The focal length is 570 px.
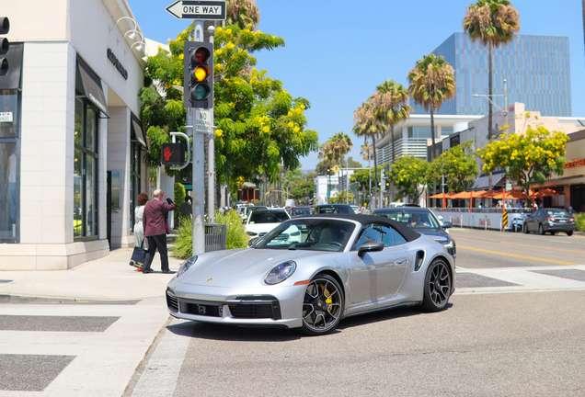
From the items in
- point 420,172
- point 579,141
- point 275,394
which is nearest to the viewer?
point 275,394

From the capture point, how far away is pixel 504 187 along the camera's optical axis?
134 feet

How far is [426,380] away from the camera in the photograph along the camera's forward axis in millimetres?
4527

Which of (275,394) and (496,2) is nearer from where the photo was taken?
(275,394)

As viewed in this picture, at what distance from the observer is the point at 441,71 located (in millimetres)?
50906

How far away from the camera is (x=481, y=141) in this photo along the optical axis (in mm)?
59844

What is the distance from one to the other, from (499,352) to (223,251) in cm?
344

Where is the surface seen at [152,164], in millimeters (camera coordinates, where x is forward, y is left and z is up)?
(22781, 5573, 1370)

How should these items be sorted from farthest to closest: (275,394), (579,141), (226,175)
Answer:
1. (579,141)
2. (226,175)
3. (275,394)

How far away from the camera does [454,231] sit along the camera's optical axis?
116ft

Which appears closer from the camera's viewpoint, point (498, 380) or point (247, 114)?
point (498, 380)

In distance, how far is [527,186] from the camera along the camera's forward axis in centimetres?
3856

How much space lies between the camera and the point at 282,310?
5.75 meters

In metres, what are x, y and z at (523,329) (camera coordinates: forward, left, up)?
(6.52, -2.63, -1.49)

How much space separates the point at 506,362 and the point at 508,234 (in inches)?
1080

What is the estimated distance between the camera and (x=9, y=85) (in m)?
12.6

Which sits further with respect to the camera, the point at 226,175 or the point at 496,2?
the point at 496,2

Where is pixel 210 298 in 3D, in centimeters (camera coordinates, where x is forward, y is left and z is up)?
(582, 84, -101)

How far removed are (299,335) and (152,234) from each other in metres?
6.23

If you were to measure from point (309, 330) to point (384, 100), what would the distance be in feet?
177

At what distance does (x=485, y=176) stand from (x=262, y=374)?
2210 inches

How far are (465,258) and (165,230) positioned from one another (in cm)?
859

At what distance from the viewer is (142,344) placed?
578 cm
